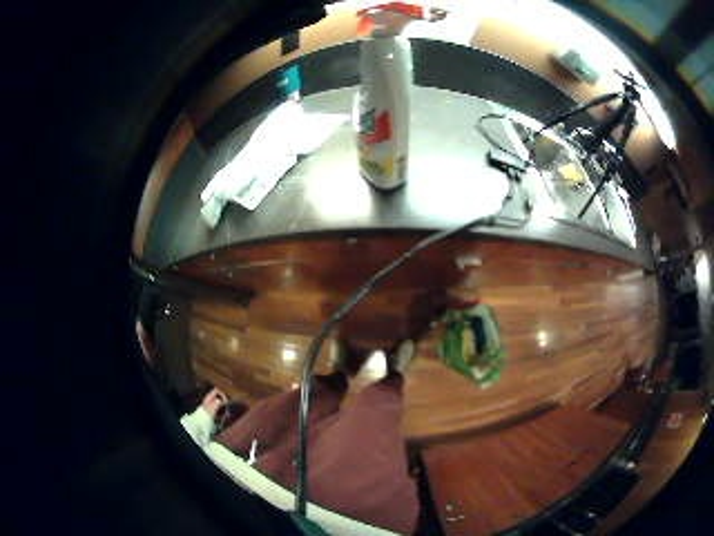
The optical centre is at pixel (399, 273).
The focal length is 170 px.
Is point (275, 206) more remote from the camera than point (543, 353)? Answer yes or no.
no
How far is point (543, 353) located from point (418, 358)? Answer in meters. Digits only.
1.26
Estimate the distance between the camera and point (326, 197). Answer in meters. Digits only.
0.25
ok so point (326, 175) and point (284, 345), which one is further away from the camera in this shot
point (284, 345)
How far into the scene is point (375, 367), counting from the camera? Answer in meters. Digits only.
1.20
Find the depth of point (418, 358). Answer in meters. Digits only.
1.30
How far apart, point to point, are point (326, 197) and point (284, 345)? Answer in meters. Digits only.
1.50
Find the distance between point (326, 175) and point (375, 367). Answer in meters. Digits only.
1.31
